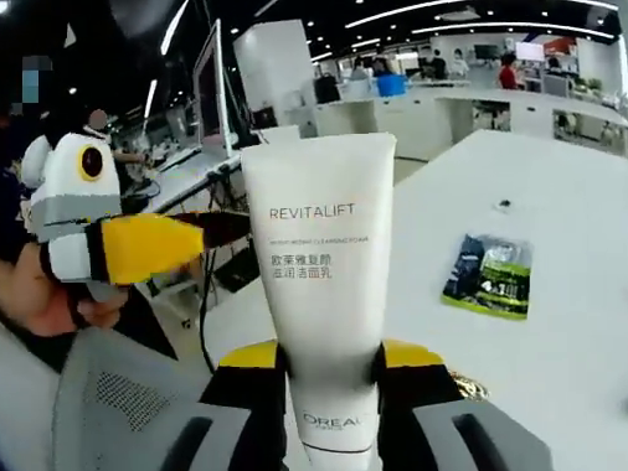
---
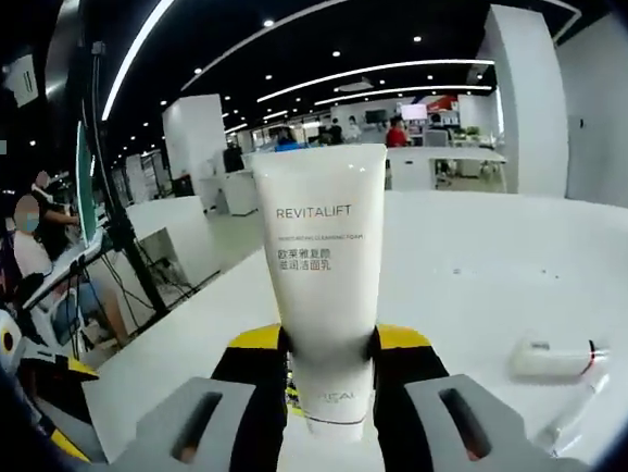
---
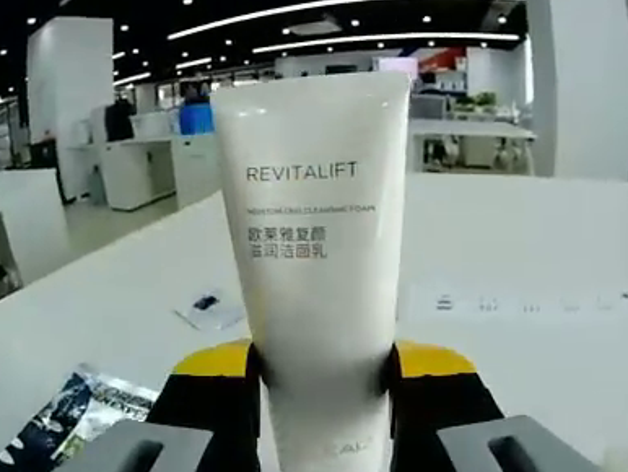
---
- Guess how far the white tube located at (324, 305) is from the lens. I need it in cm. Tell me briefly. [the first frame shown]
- About 9.1 cm from the camera.
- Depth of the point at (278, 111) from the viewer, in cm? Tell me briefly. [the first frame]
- Estimated at 409.2 cm.
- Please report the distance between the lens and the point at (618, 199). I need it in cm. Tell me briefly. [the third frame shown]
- 48.9 cm from the camera.
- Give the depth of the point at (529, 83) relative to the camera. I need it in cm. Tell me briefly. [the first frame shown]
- About 256.3 cm.
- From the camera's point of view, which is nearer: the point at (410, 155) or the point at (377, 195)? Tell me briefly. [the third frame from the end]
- That's the point at (377, 195).
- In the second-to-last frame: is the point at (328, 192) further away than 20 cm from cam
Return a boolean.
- False
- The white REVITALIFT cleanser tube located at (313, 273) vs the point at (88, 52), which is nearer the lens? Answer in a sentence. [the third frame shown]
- The white REVITALIFT cleanser tube located at (313, 273) is the nearer one.
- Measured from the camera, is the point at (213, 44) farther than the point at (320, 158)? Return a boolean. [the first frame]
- True
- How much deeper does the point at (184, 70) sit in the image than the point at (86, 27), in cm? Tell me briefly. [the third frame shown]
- Around 170.2 cm deeper.
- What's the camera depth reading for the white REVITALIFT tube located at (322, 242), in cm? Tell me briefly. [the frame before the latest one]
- Looks like 8.9 cm.
